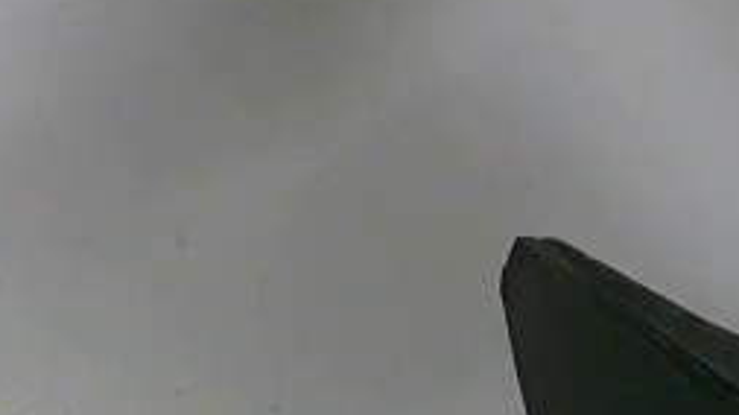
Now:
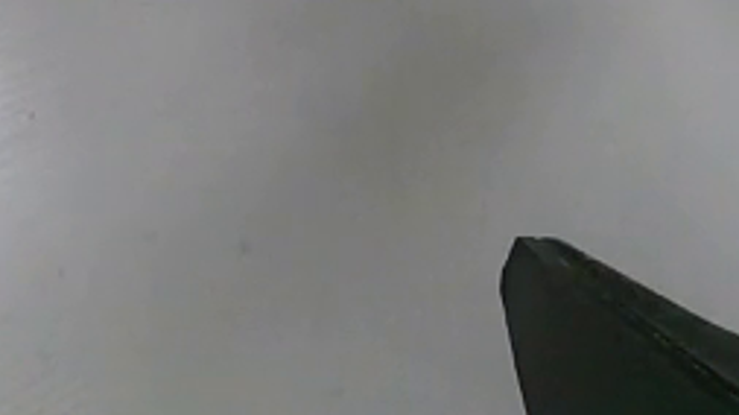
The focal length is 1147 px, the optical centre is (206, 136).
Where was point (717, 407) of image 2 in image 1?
on the gripper
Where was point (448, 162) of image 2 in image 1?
[379, 142]
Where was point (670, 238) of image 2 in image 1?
[604, 200]
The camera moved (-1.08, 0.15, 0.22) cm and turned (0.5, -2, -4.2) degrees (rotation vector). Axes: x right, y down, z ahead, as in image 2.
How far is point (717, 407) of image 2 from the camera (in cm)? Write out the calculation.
Same point in image 1: it moves with the camera, so can't triangulate
Estimated depth ~ 8.9 cm
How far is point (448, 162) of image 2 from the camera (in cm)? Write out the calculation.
Same point in image 1: (379, 142)
Lens distortion: small
With the camera's turn undone = (379, 142) rotated by (-0.5, 2, 4.2) degrees = (419, 166)
Disparity in x = 419 - 448 = -29 px
Pixels from centre = 419 - 206 = 213 px
Depth = (focal length * move right - pixels from centre * move ahead) / disparity = (1147 * (-1.08) - 213 * 0.22) / (-29) = (-1238.76 - 46.86) / (-29) = -1285.62 / (-29) = 44.3 cm
